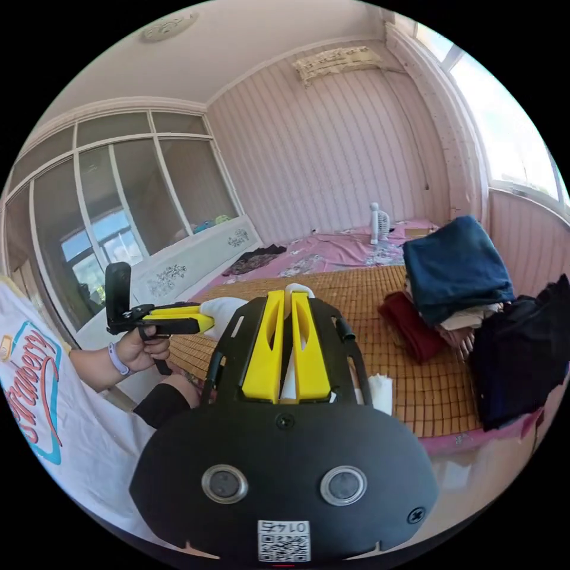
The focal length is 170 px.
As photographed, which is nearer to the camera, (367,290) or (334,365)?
(334,365)

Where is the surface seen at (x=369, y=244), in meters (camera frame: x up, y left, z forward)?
(0.387, -0.680, 1.239)

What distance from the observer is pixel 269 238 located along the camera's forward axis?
2434mm

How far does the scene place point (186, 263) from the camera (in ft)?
4.898

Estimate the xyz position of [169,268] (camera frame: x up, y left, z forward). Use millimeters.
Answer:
(228, 1097, 1346)

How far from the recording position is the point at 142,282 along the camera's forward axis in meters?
1.129

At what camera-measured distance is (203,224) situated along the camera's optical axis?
1.852 metres

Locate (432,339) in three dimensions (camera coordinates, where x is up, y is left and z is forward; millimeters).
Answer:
(-132, -409, 348)

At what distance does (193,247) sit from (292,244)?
1.152 m

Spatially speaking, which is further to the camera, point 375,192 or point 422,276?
point 375,192

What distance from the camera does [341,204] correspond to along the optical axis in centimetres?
181.1

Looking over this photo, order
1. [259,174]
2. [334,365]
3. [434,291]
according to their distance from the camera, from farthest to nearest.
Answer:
[259,174], [434,291], [334,365]

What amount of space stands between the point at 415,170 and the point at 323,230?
1399mm

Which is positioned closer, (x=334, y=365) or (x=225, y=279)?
(x=334, y=365)

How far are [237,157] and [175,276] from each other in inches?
72.48

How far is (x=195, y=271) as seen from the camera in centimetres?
156.5

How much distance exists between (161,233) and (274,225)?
1479 millimetres

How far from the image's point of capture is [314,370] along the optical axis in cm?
6.6

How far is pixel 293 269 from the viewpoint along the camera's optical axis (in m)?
1.316

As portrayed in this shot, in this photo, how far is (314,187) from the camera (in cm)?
180.6

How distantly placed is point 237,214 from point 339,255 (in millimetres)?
1789

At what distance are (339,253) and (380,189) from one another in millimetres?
1129

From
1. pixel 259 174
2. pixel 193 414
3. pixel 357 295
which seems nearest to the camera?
pixel 193 414
